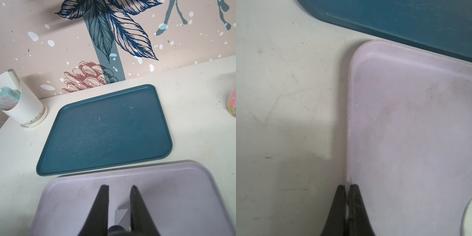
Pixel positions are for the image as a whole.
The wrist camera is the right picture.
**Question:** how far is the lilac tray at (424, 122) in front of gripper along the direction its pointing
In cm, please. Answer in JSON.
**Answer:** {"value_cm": 4.5}

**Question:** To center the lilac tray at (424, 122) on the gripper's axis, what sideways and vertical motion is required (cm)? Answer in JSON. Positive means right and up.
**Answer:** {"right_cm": 7.4, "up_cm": 2.6}

